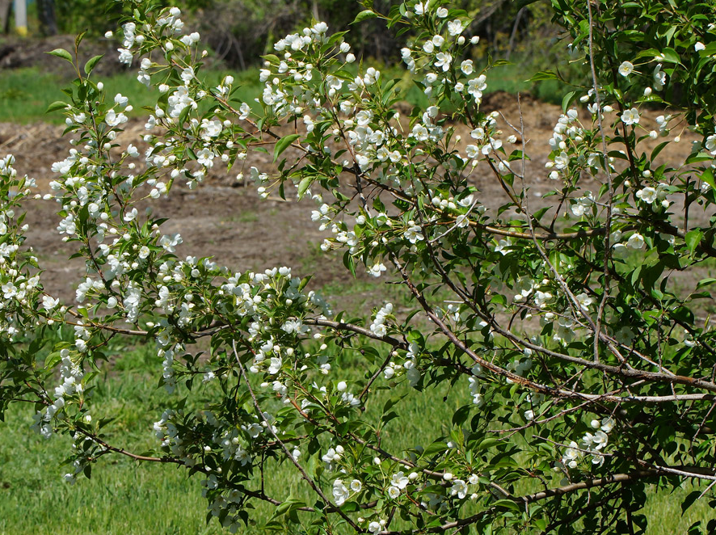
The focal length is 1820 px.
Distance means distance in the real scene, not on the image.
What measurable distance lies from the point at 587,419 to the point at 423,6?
1106 millimetres

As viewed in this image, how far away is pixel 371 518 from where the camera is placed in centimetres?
432

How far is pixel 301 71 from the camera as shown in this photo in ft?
15.2

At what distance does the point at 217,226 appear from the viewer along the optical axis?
1893 centimetres

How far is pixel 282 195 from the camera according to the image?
191 inches

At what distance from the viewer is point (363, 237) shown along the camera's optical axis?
451cm

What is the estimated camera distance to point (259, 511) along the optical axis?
28.6 ft

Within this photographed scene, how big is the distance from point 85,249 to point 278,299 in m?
0.81

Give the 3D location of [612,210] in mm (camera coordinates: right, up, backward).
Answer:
(629, 141, -4524)

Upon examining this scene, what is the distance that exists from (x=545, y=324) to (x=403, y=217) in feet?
1.61

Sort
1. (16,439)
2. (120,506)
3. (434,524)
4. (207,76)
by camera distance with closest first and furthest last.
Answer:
(434,524) → (120,506) → (16,439) → (207,76)

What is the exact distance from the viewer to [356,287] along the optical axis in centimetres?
1470

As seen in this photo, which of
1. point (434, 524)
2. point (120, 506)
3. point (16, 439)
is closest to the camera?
point (434, 524)

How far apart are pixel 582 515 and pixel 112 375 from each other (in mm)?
8041

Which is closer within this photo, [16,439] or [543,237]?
[543,237]

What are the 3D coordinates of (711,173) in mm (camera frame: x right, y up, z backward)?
(807, 215, -4180)

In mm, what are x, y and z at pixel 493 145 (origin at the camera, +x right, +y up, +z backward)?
(336, 302, -4531)

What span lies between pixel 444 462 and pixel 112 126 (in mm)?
1410

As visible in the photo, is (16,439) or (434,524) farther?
(16,439)

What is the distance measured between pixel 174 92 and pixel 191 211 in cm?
1575

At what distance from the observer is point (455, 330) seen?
4.94 metres

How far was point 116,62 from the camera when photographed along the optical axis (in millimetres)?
36525

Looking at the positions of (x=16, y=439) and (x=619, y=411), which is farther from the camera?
(x=16, y=439)
